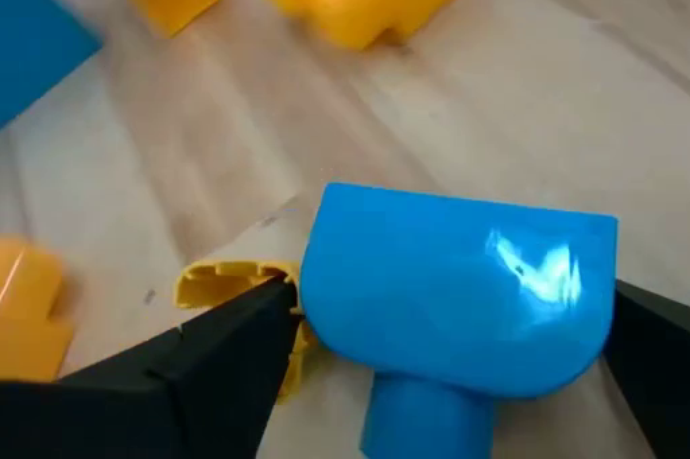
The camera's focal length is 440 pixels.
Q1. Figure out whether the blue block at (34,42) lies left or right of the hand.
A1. left

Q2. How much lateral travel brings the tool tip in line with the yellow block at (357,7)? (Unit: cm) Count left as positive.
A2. 2.7

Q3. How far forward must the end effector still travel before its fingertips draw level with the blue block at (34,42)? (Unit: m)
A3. 0.091

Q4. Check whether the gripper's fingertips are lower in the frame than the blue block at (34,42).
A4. yes

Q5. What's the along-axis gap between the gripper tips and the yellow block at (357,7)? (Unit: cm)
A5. 6.4

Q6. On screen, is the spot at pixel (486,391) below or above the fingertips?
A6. below

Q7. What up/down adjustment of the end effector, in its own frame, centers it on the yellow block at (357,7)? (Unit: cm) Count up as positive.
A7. 7.0

